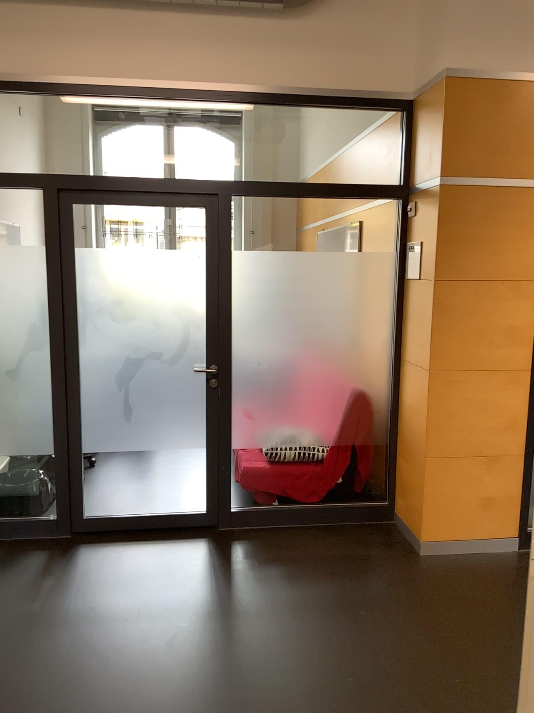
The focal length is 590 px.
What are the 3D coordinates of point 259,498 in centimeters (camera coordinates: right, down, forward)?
(-5, 98, 389)

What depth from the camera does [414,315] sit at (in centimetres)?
358

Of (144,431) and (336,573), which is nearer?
(336,573)

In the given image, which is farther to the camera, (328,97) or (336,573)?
(328,97)

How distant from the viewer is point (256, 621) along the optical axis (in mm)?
2740

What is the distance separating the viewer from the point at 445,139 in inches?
122

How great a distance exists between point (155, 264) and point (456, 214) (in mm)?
1737

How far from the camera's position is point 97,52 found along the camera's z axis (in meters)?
3.27

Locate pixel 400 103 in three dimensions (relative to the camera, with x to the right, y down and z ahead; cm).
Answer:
(80, -145, 350)

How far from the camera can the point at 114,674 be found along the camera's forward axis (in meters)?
2.38

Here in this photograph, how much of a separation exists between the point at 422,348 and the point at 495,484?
899mm

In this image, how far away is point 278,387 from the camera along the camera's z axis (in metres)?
3.70

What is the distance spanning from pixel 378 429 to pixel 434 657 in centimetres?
156

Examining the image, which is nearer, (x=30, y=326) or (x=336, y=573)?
(x=336, y=573)

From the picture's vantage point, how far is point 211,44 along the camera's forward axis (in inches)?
133

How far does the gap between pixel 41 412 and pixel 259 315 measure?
4.68ft

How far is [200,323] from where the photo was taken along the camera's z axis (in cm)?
359

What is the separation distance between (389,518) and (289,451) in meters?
0.78

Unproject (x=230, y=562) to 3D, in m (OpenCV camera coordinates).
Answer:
(-0.19, 1.19, 3.29)

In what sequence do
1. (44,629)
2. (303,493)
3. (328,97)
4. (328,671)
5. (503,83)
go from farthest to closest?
(303,493) → (328,97) → (503,83) → (44,629) → (328,671)

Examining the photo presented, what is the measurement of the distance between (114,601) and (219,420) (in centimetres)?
119

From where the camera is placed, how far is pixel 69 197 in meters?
3.38

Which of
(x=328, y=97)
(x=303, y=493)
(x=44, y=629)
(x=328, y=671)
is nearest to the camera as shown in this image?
(x=328, y=671)
